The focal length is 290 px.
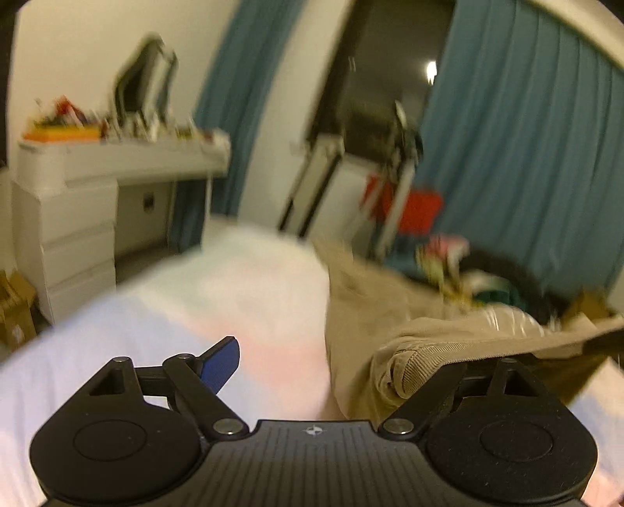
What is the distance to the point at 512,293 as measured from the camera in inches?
42.40

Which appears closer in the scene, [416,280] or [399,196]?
[399,196]

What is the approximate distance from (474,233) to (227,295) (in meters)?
1.515

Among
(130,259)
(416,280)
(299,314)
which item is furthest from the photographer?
(130,259)

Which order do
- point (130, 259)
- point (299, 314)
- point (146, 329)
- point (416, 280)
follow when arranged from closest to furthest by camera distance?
point (146, 329) → point (299, 314) → point (416, 280) → point (130, 259)

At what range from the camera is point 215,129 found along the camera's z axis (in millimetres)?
1610

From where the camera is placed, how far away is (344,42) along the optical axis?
4.768ft

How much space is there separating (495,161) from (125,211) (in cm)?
212.2

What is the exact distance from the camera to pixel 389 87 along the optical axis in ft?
4.965

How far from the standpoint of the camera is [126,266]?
1450 millimetres

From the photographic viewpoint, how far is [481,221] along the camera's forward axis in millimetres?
1439

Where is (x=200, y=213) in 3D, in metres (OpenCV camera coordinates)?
(-0.741, -0.379, 1.765)

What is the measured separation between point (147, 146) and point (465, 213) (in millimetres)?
1625

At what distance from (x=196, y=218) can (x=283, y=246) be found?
1.419 m

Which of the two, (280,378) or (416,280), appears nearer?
(280,378)

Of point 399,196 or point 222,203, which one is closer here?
point 399,196

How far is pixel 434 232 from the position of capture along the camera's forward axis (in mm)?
1529

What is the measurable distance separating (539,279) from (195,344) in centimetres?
180.7

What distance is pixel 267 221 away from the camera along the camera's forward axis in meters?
1.857

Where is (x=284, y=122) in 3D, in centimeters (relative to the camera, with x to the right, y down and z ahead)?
(-18.3, -91.9, 162.3)

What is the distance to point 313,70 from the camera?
1470 mm

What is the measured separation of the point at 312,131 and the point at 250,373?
68.23 inches

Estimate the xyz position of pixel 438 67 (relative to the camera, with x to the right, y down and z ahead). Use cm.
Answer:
(69.7, -114.6, 121.9)
